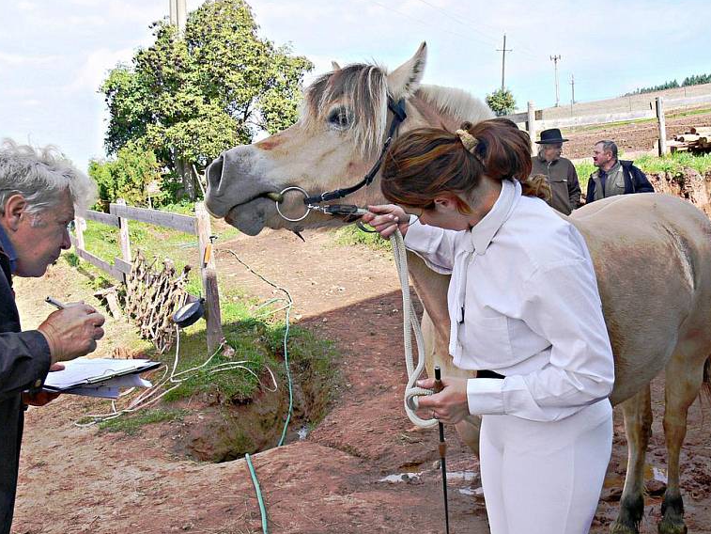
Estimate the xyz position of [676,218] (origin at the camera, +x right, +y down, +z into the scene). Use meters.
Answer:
(1.79, -0.27, 3.41)

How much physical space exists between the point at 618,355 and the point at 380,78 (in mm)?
1523

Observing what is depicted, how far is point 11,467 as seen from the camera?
5.70 ft

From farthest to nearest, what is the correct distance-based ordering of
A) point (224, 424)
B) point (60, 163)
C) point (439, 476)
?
point (224, 424) > point (439, 476) > point (60, 163)

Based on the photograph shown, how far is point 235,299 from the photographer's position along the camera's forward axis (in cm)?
926

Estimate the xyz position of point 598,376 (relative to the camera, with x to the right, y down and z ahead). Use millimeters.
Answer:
(602, 270, 1516)

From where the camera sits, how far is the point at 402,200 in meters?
1.66

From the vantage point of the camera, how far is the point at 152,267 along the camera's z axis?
811 cm

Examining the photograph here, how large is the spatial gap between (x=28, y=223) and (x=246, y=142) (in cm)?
2091

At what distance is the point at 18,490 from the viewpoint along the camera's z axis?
4.20 metres

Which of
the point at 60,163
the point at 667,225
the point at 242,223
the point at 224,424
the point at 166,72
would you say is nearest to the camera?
the point at 60,163

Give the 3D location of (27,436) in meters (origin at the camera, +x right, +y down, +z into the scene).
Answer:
(-2.87, 1.48, 5.31)

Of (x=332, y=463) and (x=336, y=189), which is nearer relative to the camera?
(x=336, y=189)

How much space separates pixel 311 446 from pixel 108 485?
4.75 feet

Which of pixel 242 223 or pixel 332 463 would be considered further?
pixel 332 463

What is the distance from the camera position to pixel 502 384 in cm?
160

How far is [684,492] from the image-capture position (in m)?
3.74

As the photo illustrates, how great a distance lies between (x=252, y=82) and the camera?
22.9 meters

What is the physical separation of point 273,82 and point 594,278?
2322 cm

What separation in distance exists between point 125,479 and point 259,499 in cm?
125

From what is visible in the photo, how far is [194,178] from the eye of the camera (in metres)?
24.8

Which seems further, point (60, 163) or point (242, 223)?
point (242, 223)

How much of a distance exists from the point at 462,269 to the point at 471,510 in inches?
92.2
